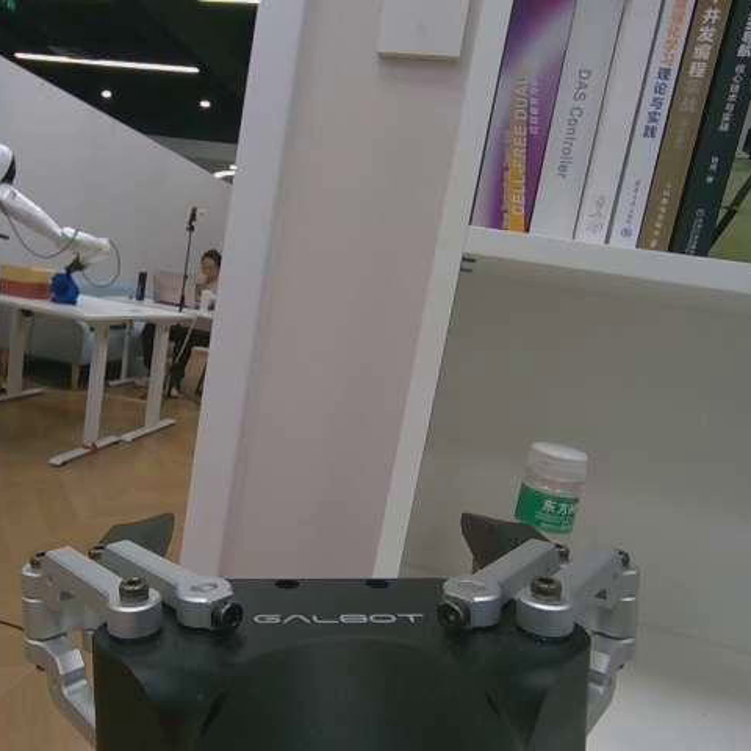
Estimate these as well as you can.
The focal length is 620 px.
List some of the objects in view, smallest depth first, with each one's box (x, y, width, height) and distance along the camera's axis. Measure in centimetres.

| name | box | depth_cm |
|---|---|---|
| book | [637, 0, 95, 250] | 40.2 |
| book | [609, 0, 87, 247] | 40.7 |
| book | [574, 0, 88, 244] | 41.2 |
| book | [529, 0, 97, 239] | 42.7 |
| white plastic bottle | [515, 441, 73, 100] | 43.0 |
| book | [473, 0, 103, 232] | 43.5 |
| blue object | [50, 272, 30, 33] | 307.0 |
| laptop | [153, 271, 44, 37] | 455.5 |

